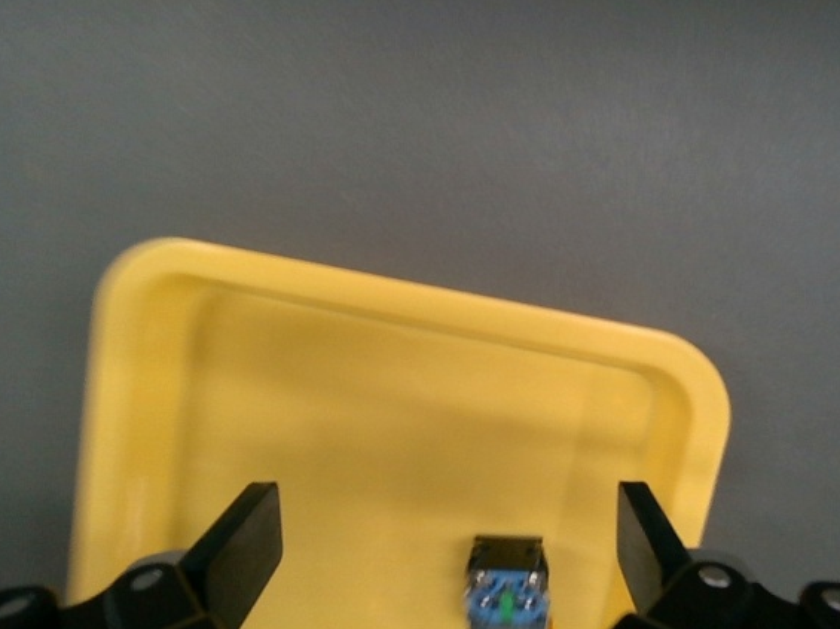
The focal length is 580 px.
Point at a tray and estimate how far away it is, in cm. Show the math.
Pixel: (420, 417)
Edges: (85, 421), (698, 540)
Span in pixels = sqrt((698 - 85)**2 + (540 - 421)**2) = 624 px
True span ~ 26.6 cm
Distance = focal length * true span / span in pixels = 580 * 26.6 / 624 = 24.7 cm
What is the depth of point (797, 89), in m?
0.237
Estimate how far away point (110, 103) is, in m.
0.262
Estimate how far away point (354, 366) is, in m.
0.266
